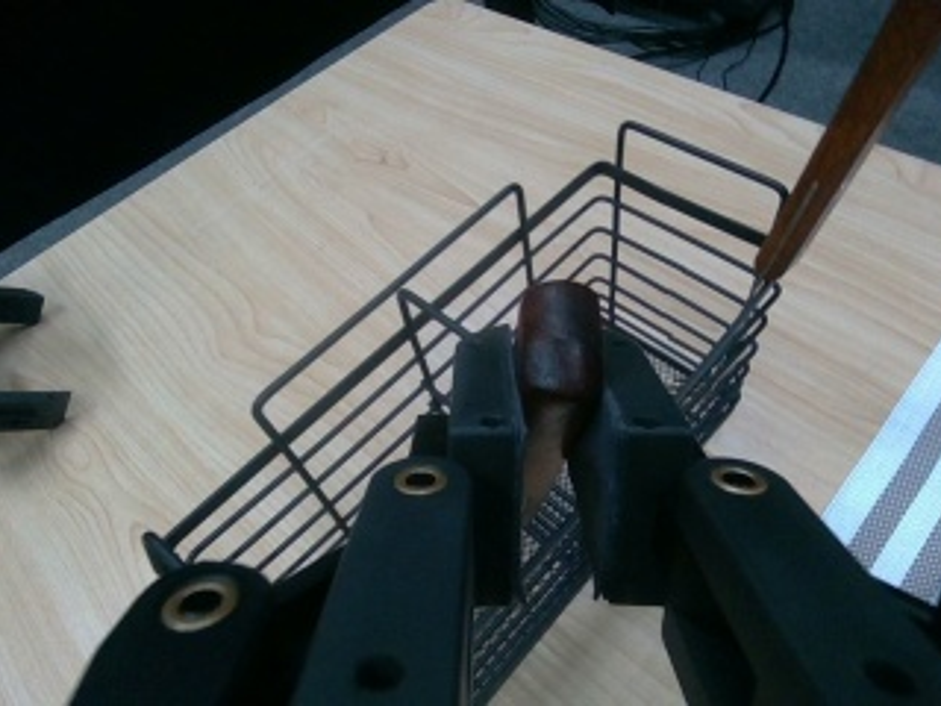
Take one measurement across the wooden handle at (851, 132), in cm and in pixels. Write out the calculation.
Real size ≈ 1.1 cm
Opposite edges: (833, 120), (872, 145)
Size in pixels = √((872 − 833)² + (145 − 120)²) = 46 px
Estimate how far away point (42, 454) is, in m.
0.360
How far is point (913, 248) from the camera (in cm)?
35.7
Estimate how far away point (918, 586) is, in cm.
26.0
